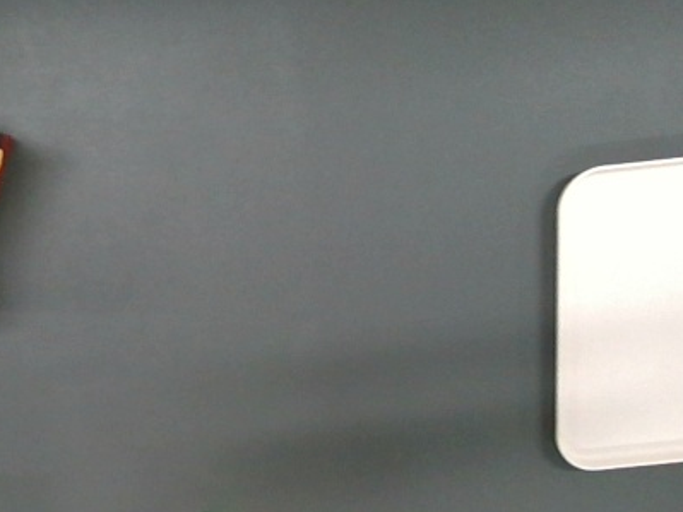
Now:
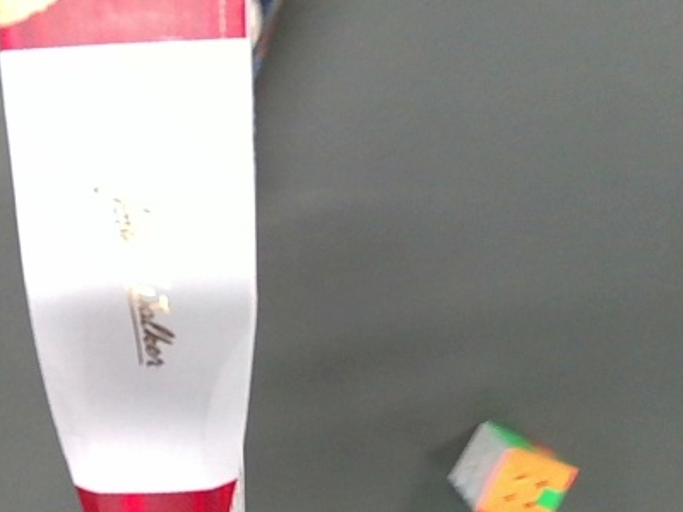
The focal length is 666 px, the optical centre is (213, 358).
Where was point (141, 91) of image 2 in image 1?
out of view
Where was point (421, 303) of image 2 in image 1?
[140, 412]
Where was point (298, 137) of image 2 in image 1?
[28, 274]
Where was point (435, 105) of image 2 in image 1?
[140, 252]
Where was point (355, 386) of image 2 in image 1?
[87, 476]
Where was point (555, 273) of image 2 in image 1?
[254, 393]
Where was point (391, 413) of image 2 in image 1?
[120, 501]
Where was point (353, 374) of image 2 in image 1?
[85, 467]
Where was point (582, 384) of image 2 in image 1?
[286, 488]
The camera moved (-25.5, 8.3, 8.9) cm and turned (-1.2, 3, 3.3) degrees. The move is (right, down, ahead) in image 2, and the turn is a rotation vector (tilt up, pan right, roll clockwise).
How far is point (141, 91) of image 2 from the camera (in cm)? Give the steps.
In image 1: out of view, so can't triangulate
Depth by eye ~ 10.3 cm
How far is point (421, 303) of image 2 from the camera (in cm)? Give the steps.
In image 1: (140, 412)
Lens distortion: small
Corrected for the turn = (140, 412) rotated by (1.2, -3, -3.3) degrees = (107, 403)
Parallax in x = 107 - 421 = -314 px
Pixels from centre = 107 - 213 = -106 px
Depth = (focal length * move right - pixels from centre * move ahead) / parallax = (666 * (-25.5) - (-106) * 8.9) / (-314) = (-16983 - (-943.4)) / (-314) = -16039.6 / (-314) = 51.1 cm
